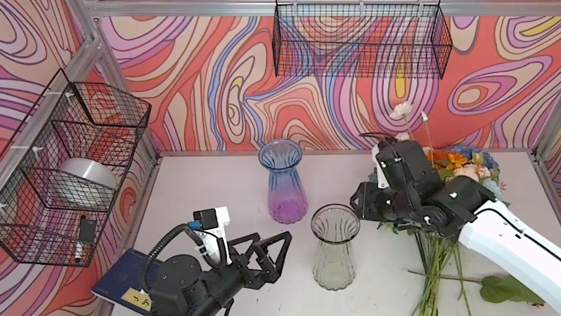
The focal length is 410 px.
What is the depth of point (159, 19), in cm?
96.0
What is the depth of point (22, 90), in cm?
74.7
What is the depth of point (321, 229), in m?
0.84
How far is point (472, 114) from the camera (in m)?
1.18
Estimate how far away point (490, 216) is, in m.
0.52
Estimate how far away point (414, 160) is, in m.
0.58
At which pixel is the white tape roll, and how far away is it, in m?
(87, 183), 0.713 m
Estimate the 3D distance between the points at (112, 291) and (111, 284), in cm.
2.6
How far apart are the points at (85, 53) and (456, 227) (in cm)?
88.6
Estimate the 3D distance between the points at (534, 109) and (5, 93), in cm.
126.2
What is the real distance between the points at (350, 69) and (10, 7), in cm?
72.6
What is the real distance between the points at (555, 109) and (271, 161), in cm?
83.8
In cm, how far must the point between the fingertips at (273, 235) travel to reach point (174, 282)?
21.8
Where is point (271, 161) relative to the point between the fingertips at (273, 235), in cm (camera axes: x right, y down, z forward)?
-3.8, -14.7, 24.6
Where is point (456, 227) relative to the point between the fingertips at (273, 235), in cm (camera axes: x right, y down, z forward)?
26.8, -3.0, -18.0
